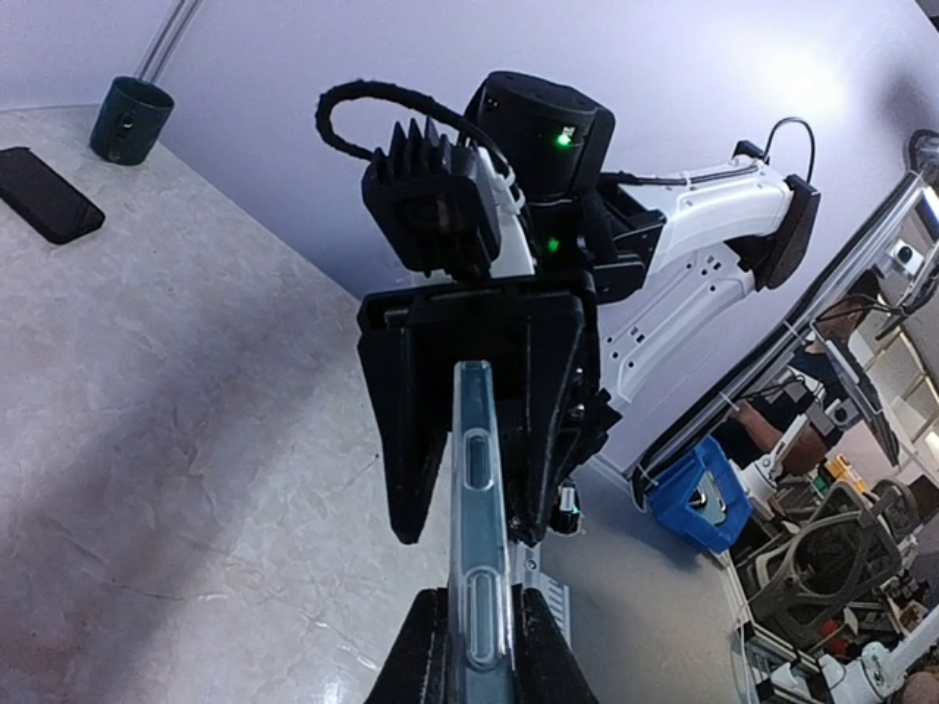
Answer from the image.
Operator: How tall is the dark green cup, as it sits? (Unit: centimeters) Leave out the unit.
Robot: 8.7
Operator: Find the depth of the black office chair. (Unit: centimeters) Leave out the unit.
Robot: 166.4
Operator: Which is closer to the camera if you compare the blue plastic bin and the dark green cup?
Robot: dark green cup
